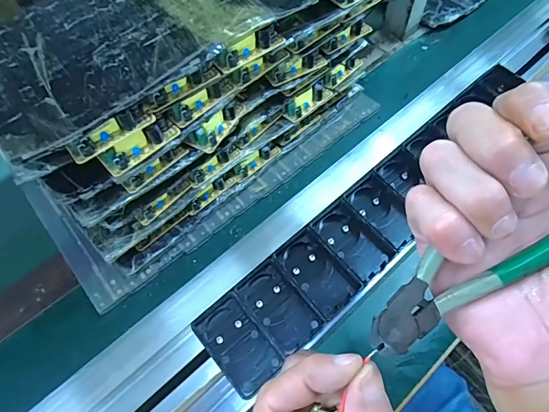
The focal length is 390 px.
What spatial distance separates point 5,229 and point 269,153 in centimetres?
38.5

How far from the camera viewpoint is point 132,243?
0.38 metres

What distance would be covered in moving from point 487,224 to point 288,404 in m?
0.12

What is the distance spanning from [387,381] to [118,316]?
26.9cm

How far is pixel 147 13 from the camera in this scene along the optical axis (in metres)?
0.31

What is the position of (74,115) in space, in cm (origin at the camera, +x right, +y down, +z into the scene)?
(-13.6, -6.1, 26.4)

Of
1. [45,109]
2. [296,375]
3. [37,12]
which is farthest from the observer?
[37,12]

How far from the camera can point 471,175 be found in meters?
0.16

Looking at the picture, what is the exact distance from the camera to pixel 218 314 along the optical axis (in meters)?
0.33

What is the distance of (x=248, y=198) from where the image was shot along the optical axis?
438 millimetres

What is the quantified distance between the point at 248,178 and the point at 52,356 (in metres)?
0.26

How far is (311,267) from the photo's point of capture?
1.134ft

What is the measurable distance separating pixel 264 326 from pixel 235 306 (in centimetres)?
3.0

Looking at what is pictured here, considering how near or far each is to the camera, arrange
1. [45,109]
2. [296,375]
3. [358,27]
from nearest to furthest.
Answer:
[296,375] → [45,109] → [358,27]

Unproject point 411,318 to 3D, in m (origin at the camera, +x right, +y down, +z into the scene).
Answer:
(0.063, 0.051, 0.175)

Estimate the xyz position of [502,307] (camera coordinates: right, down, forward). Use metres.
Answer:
(0.100, 0.044, 0.168)

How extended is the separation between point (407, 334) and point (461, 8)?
579 mm

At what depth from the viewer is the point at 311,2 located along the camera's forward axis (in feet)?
1.03

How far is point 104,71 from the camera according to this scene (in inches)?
11.03

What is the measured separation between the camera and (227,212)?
16.90 inches

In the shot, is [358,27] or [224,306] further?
[358,27]

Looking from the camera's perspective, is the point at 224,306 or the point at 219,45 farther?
the point at 224,306

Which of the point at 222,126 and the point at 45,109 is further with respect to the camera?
the point at 222,126
